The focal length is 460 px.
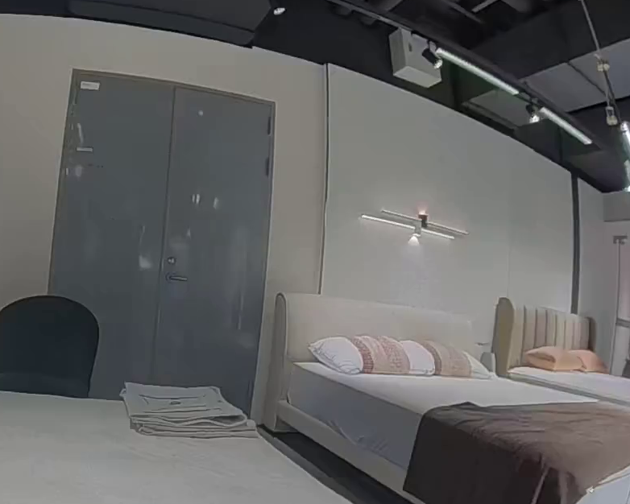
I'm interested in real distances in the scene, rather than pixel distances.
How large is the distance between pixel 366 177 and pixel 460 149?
1.232 m

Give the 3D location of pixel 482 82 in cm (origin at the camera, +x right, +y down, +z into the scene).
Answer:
(166.7, -157.1, 413.6)

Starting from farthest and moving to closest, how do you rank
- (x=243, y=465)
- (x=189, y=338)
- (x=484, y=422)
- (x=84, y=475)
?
(x=189, y=338), (x=484, y=422), (x=243, y=465), (x=84, y=475)

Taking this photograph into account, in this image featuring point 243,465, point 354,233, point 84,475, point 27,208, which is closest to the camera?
point 84,475

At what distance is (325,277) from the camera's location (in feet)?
11.055

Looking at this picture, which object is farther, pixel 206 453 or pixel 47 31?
pixel 47 31

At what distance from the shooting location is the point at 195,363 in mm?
2883

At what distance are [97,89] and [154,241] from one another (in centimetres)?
109.8

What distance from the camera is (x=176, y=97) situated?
2.968 metres

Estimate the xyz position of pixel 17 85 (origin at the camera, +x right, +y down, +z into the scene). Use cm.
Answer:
(-179.7, -117.4, 242.2)

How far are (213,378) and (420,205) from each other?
220.9 centimetres

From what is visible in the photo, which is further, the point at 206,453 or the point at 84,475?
the point at 206,453

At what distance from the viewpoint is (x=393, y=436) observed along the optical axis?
191.1cm

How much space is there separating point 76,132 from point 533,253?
4.447 m

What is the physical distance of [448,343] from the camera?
360.4cm

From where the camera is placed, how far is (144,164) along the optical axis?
281.2cm

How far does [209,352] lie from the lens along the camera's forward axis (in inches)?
115.74

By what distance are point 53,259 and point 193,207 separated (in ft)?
3.214

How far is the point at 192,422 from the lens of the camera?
0.990m

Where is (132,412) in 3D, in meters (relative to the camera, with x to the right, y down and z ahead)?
(-0.429, 0.391, 0.998)

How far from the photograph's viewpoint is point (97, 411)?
1030 mm

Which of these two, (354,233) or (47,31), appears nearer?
(47,31)

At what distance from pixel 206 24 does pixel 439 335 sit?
9.285ft
